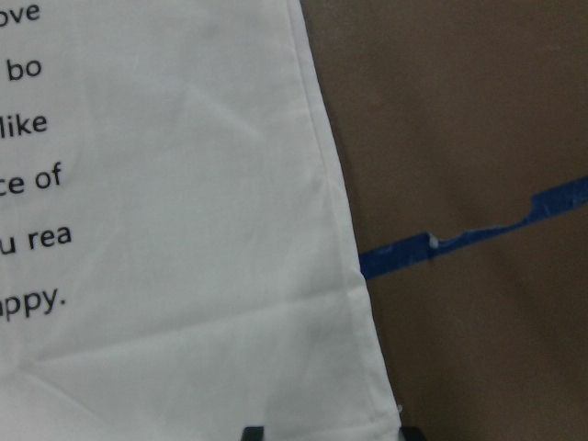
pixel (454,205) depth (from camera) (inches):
6.4
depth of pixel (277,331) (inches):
6.2
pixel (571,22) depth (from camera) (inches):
6.6
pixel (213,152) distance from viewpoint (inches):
6.5
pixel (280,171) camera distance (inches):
6.4
